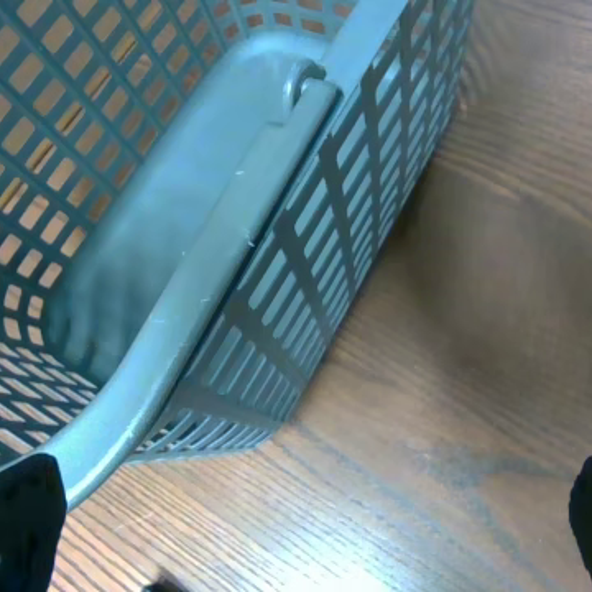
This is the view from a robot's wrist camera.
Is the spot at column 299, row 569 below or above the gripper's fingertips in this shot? below
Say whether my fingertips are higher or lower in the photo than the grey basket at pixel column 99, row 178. lower
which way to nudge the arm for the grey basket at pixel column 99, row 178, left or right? left
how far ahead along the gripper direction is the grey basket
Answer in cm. 37.0
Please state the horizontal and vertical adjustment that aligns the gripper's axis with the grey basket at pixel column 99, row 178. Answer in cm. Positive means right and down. (-17.9, 3.4)
